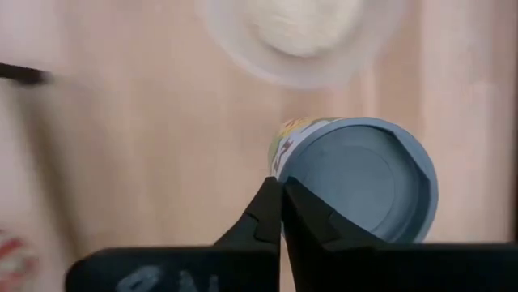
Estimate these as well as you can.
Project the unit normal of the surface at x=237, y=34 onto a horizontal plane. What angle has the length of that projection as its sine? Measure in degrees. 1
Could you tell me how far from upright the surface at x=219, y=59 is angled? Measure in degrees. 90
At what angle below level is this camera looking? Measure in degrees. 81
